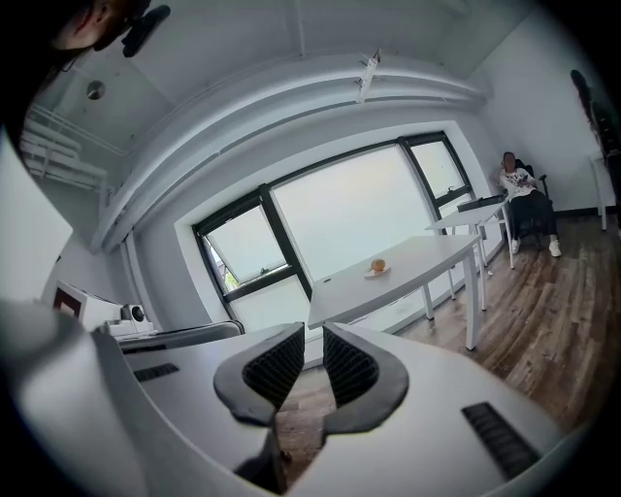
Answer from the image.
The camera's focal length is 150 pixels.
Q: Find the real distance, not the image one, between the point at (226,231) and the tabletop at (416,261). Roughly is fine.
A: It comes to 1727 millimeters.
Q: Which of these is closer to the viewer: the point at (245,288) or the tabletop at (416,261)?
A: The tabletop at (416,261), by the look of it.
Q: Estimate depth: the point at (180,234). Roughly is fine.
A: It's about 1142 millimeters away.
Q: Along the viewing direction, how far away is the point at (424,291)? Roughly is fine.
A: Somewhere near 996 millimeters.
